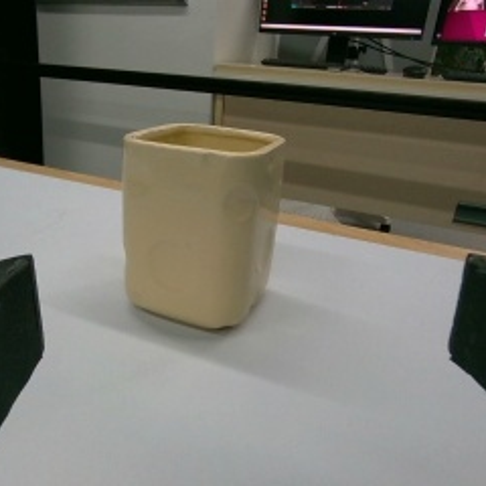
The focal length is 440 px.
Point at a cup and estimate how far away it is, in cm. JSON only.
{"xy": [201, 221], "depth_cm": 23.2}
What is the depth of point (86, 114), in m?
1.730
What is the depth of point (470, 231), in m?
1.299
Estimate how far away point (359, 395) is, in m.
0.220
